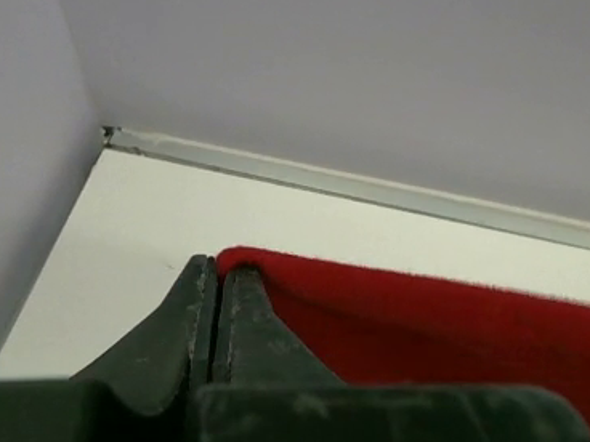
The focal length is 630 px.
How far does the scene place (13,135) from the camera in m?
0.60

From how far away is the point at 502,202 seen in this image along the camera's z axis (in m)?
0.73

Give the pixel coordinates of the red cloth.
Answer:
(505,335)

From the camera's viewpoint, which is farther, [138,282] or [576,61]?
[138,282]

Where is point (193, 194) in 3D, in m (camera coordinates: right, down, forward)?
(-0.117, -0.030, 0.713)

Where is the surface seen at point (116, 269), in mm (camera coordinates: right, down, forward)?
(-190, 52, 655)

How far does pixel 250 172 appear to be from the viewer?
0.74m

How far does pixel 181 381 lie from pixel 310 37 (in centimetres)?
54.9

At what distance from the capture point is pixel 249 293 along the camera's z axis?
115 mm

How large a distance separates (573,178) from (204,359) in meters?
0.66

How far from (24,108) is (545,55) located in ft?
1.61

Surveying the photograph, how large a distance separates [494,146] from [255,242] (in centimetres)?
26.8

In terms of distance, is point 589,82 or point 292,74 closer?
point 589,82

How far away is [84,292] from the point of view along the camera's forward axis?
0.64 metres

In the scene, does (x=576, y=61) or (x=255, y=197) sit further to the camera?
(x=255, y=197)

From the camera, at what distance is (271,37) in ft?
1.97

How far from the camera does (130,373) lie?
3.12 inches

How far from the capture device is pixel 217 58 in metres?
0.64
